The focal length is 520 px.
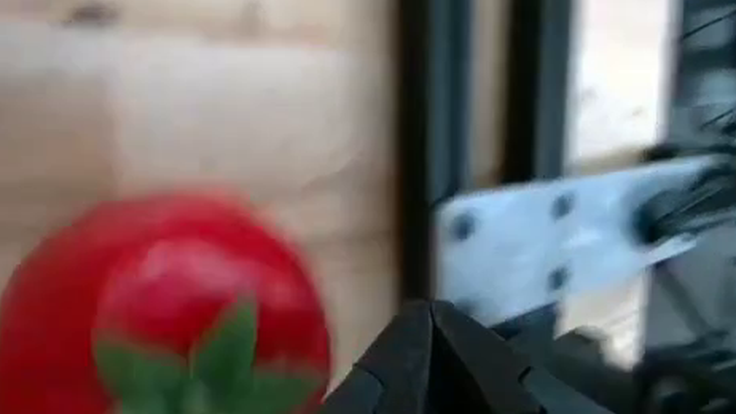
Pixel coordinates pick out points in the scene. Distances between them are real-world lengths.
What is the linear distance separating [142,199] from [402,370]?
96mm

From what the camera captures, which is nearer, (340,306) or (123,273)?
(123,273)

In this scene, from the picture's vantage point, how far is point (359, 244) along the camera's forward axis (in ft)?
0.598

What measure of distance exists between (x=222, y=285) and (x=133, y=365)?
1.03 inches

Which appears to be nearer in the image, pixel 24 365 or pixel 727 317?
pixel 24 365

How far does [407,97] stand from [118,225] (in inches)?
3.89

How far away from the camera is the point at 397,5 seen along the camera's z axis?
178 mm

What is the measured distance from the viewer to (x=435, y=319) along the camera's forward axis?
9.3 centimetres

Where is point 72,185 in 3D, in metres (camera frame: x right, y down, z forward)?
(-0.074, -0.005, 0.132)

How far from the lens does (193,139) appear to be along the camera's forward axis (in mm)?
147

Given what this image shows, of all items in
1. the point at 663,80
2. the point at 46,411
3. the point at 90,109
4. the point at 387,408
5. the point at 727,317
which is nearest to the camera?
the point at 387,408

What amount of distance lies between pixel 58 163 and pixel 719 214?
10.84 inches

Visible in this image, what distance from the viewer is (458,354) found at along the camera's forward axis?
0.078 metres

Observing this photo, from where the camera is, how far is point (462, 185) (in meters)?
0.180

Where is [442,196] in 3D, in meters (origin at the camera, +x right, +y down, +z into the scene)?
(0.025, -0.003, 0.174)

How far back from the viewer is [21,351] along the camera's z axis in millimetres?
114

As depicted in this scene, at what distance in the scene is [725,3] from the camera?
1788mm
